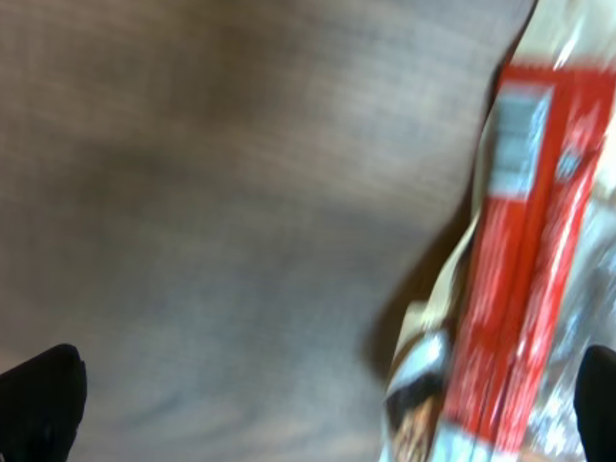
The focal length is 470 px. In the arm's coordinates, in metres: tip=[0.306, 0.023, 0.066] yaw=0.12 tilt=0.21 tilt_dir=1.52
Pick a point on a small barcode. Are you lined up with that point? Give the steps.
Small barcode: pixel (520, 103)
Where the gripper would land: (314, 249)
Error right in the picture ~ 0.064 m
Error up in the picture ~ 0.053 m
Picture right, in the arm's axes = (cos(yaw), sin(yaw)) = (cos(0.12), sin(0.12)) = (0.993, 0.120)
Picture up, in the arm's axes = (-sin(yaw), cos(yaw)) = (-0.120, 0.993)
Move = error right * picture right + error up * picture up = 0.064 * (0.993, 0.120) + 0.053 * (-0.120, 0.993) = (0.057, 0.060) m
Target = tip + move = (0.306, 0.023) + (0.057, 0.060) = (0.363, 0.083) m
Length of the move = sqrt(0.057**2 + 0.060**2) = 0.083 m
Lined up (within 0.02 m)? 0.083 >= 0.02, so no
